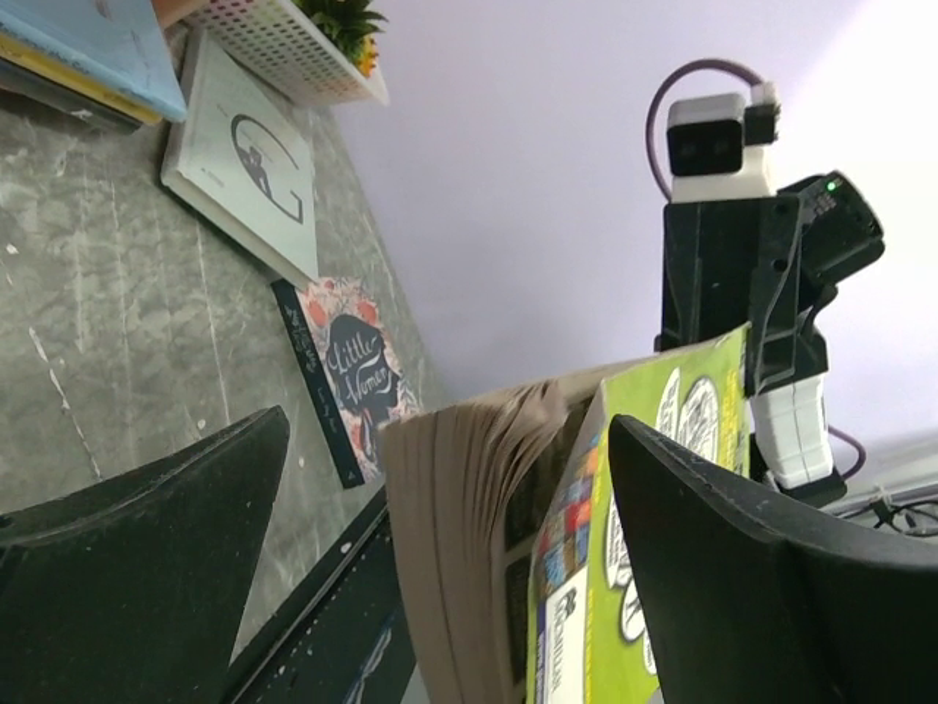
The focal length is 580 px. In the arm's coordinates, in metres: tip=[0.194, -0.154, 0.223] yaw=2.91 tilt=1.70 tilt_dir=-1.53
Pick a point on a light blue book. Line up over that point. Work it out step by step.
Light blue book: pixel (109, 40)
Going straight down, the gripper lands: left of the picture
Gap right in the picture ~ -0.143 m, ignoring height (the point only appears right of the landing spot because of the viewpoint)
Gap up in the picture ~ 0.215 m
Picture right, in the arm's axes = (cos(yaw), sin(yaw)) = (cos(2.91), sin(2.91)) = (-0.973, 0.230)
Picture up, in the arm's axes = (-sin(yaw), cos(yaw)) = (-0.230, -0.973)
Move = gap right * picture right + gap up * picture up = -0.143 * (-0.973, 0.230) + 0.215 * (-0.230, -0.973) = (0.090, -0.242) m
New position = tip + move = (0.194, -0.154) + (0.090, -0.242) = (0.284, -0.396) m
Distance to move = sqrt(0.090**2 + (-0.242)**2) = 0.258 m
Lined up to begin with (within 0.02 m)? 0.258 >= 0.02, so no
